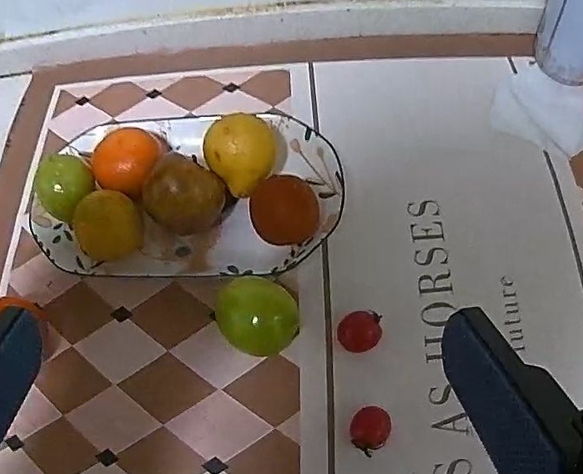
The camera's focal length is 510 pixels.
Is the gap between the camera and the surface at <335, 26> smaller than 1000 mm? Format: JSON
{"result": true}

How long would a straight line from the surface at <335, 26> to the surface at <424, 215> be? Answer in millimetres. Format: JSON
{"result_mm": 234}

Compare the surface at <389, 101> with the surface at <123, 392>: which one is closer to the camera? Format: JSON
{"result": "surface at <123, 392>"}

Could you check if the surface at <493, 313> is closer to the camera than 180 mm? Format: JSON
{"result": false}

What distance is the surface at <132, 38> from the camera at? Answer in millimetres. Format: JSON
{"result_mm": 519}

Looking at this photo, what's the depth of the surface at <424, 215>? Answer in millimetres. Format: JSON
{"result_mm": 435}

Depth of the surface at <320, 354> from the viewer? Answer in millimetres. Format: JSON
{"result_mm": 388}

how far away is the surface at <389, 101> from the surface at <493, 313>
Answer in millimetres. Format: JSON
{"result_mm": 231}

